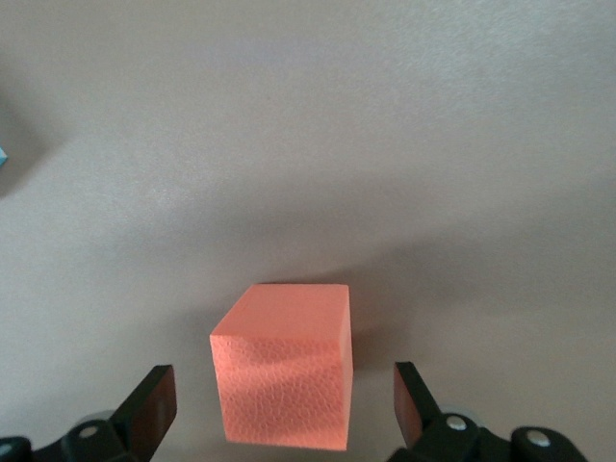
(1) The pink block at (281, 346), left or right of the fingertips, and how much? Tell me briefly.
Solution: That's 0.2 cm to the left.
